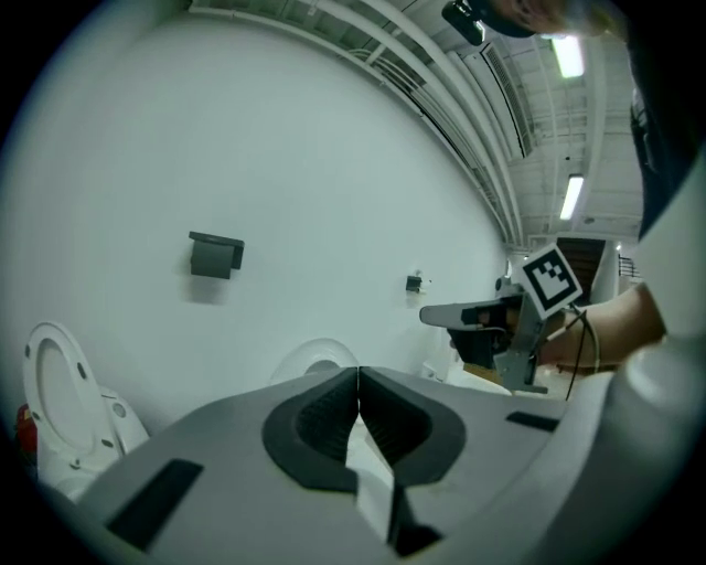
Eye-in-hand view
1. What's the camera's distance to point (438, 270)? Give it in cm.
I'd say 133.0 centimetres.
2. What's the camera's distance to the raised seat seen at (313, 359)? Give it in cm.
I'd say 47.7 centimetres.
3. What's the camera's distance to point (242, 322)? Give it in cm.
I'd say 57.1 centimetres.
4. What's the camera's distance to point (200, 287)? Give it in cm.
I'd say 47.6 centimetres.
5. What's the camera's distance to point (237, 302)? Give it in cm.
I'd say 56.0 centimetres.
